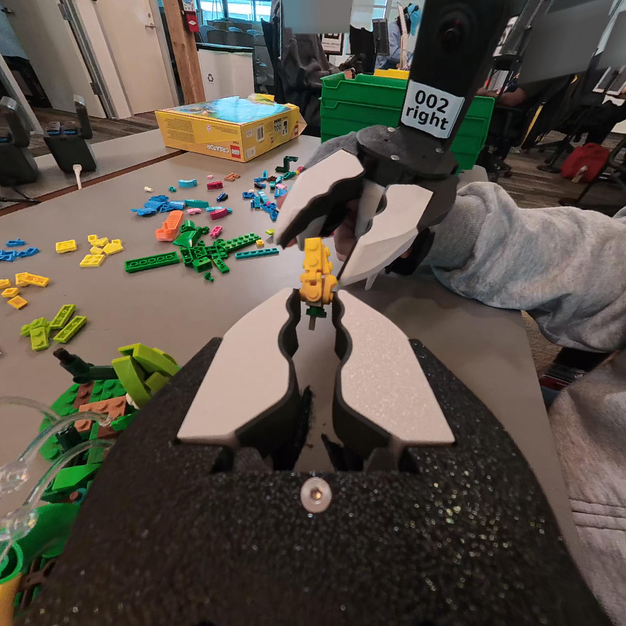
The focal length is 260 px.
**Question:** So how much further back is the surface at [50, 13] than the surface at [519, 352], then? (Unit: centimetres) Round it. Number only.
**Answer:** 265

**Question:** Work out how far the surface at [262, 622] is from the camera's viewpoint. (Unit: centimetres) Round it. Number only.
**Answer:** 4

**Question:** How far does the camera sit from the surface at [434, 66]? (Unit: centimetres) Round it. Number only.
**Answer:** 16

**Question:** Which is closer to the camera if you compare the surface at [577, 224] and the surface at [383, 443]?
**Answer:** surface at [383, 443]

